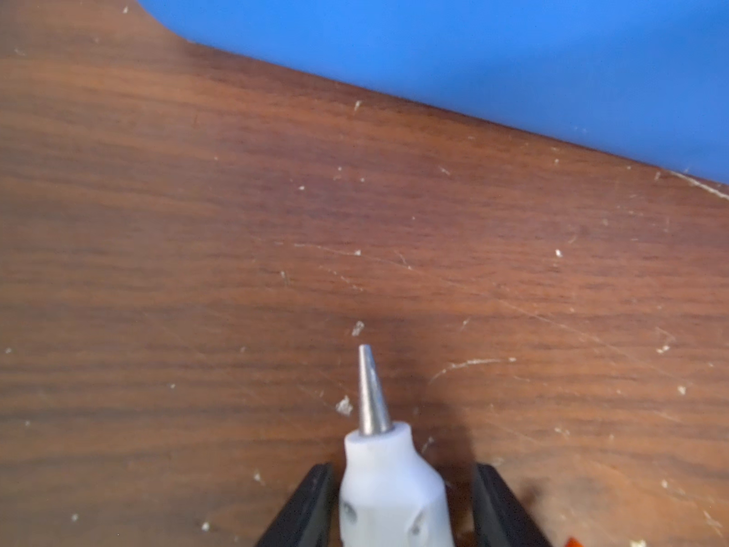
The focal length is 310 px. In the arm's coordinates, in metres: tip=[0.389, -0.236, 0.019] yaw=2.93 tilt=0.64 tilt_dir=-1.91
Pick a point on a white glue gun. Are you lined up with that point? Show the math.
White glue gun: at (393, 492)
Spot straight below the gripper: (397, 468)
Error right in the image ~ -0.002 m
Error up in the image ~ 0.002 m
Image right, in the arm's axes = (cos(yaw), sin(yaw)) = (cos(2.93), sin(2.93)) = (-0.978, 0.210)
Image up, in the arm's axes = (-sin(yaw), cos(yaw)) = (-0.210, -0.978)
Move = error right * image right + error up * image up = -0.002 * (-0.978, 0.210) + 0.002 * (-0.210, -0.978) = (0.002, -0.002) m
Target = tip + move = (0.389, -0.236) + (0.002, -0.002) = (0.391, -0.238) m
Distance to move = sqrt(0.002**2 + (-0.002)**2) = 0.003 m
Lined up (within 0.02 m)? 0.003 < 0.02, so yes
